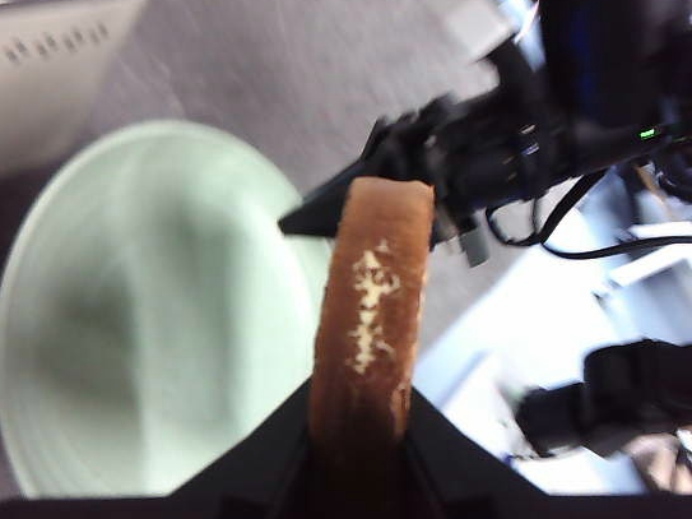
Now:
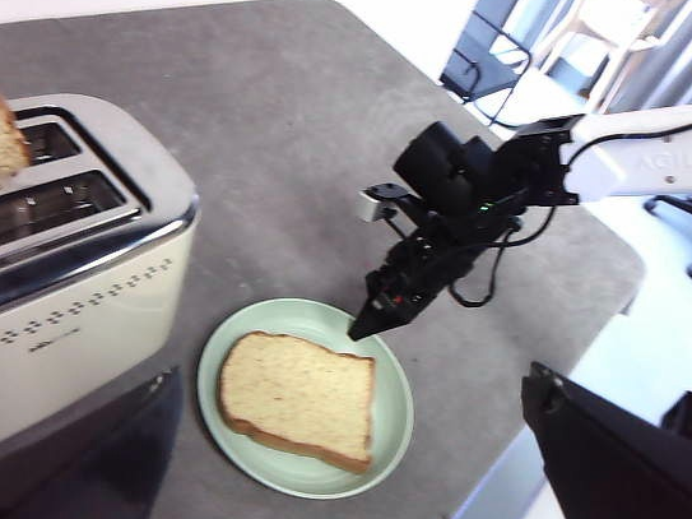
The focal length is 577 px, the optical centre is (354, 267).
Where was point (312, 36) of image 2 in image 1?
out of view
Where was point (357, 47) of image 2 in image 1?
out of view
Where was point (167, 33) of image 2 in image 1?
out of view
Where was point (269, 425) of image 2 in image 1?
hidden
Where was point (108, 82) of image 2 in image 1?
out of view
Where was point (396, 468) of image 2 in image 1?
hidden
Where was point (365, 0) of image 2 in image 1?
out of view
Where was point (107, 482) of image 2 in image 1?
on the gripper
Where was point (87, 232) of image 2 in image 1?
out of view
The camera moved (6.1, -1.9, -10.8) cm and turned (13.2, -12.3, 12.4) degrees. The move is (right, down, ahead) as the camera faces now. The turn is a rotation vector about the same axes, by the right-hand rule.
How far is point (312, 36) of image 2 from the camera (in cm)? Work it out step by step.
In image 1: out of view, so can't triangulate
Estimated depth ≈ 104.1 cm
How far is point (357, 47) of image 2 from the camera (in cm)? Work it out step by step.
In image 1: out of view, so can't triangulate
Estimated depth ≈ 107.4 cm
